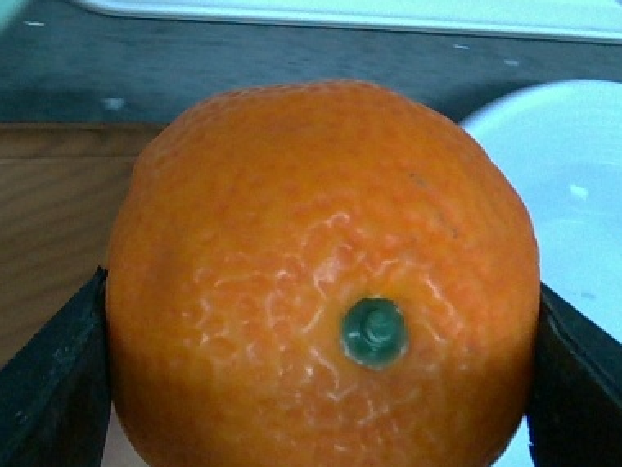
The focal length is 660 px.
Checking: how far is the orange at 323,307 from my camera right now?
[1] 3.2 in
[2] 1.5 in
[1] 3.2 in
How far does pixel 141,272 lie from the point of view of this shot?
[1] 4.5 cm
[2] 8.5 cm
[2] 8.5 cm
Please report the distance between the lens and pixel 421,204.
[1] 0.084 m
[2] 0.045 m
[1] 0.084 m
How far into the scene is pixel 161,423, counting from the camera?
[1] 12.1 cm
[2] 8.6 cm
[2] 8.6 cm
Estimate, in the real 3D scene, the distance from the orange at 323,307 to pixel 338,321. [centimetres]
0.3 cm
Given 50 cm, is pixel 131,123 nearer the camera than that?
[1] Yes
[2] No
[1] Yes
